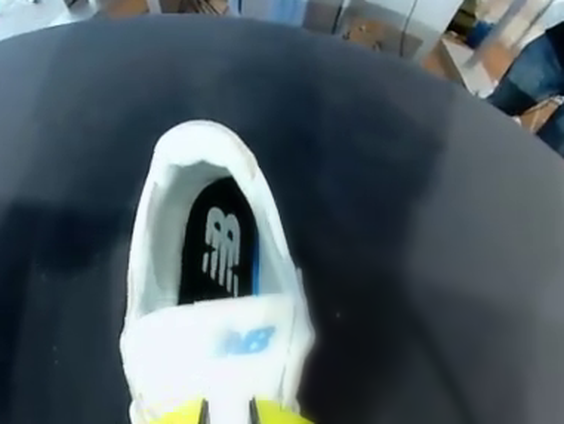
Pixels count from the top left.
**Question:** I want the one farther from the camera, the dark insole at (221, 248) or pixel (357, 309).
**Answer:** pixel (357, 309)

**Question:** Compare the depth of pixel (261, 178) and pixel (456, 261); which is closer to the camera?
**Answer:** pixel (261, 178)

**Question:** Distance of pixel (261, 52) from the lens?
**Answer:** 13.1 inches

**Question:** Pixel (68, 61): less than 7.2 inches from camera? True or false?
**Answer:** false

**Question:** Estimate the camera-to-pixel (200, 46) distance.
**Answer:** 12.8 inches

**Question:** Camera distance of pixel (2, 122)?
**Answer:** 10.4 inches

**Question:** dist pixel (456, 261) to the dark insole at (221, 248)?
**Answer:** 9.0 inches

